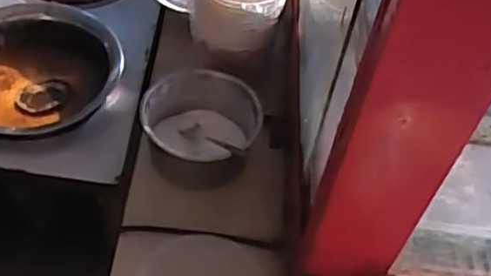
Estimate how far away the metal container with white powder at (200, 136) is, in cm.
83.9
